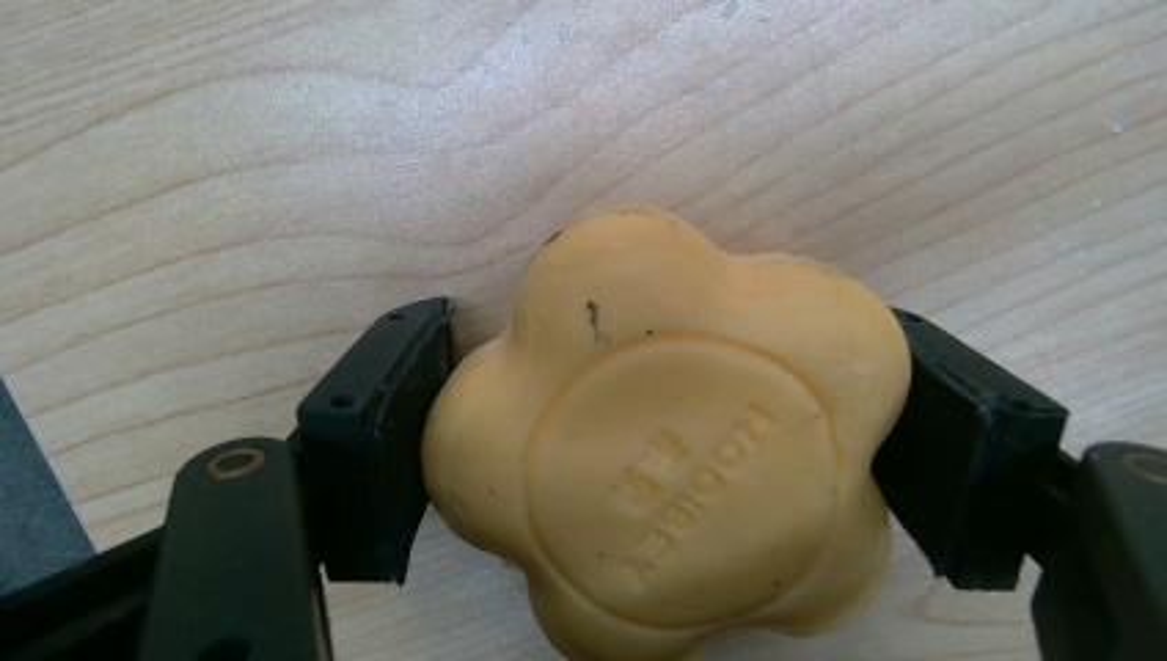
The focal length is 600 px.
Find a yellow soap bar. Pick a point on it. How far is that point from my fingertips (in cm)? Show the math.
Where the fingertips would meet: pixel (637, 341), depth ≈ 11.2 cm
Yellow soap bar: pixel (659, 431), depth ≈ 6.1 cm
Ahead = object depth − fingertip depth = 6.1 − 11.2 = -5.1 cm
Right of the fingertips ≈ -0.2 cm
Down from the fingertips ≈ 0.8 cm
Total distance = √(ahead² + right² + down²) = √((-5.1)² + (-0.2)² + 0.8²) = 5.2 cm
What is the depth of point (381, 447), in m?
0.065
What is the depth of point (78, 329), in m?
0.106
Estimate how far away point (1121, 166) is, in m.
0.095
